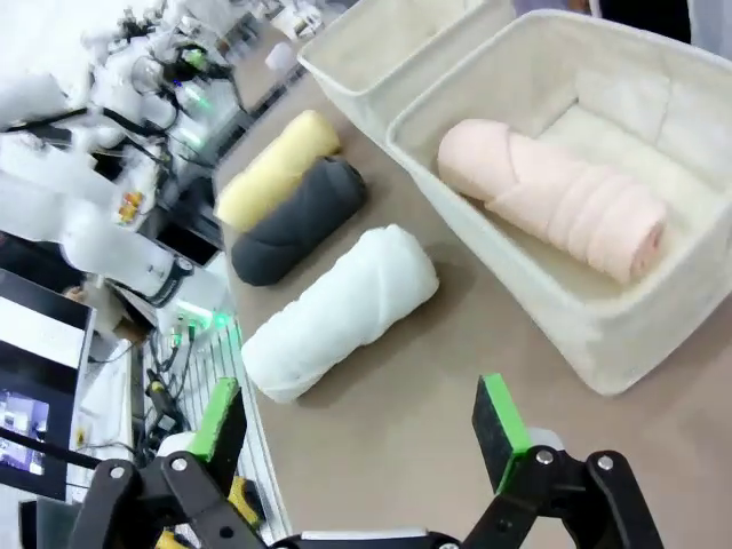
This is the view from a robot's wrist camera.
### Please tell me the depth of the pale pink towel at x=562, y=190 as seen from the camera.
The pale pink towel at x=562, y=190 appears at a camera distance of 11.1 inches.

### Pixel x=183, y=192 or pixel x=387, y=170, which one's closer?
Depth-wise, of pixel x=387, y=170 and pixel x=183, y=192, the nearer is pixel x=387, y=170.

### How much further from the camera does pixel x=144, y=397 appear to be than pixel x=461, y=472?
The offset in depth of pixel x=144, y=397 relative to pixel x=461, y=472 is 25.5 inches.

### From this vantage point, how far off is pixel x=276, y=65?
Seen from the camera, pixel x=276, y=65 lies at a depth of 66.9 inches.

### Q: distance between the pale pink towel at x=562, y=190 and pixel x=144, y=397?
The distance of the pale pink towel at x=562, y=190 from pixel x=144, y=397 is about 41.5 inches.

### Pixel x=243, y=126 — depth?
Pixel x=243, y=126 sits 68.8 inches from the camera.

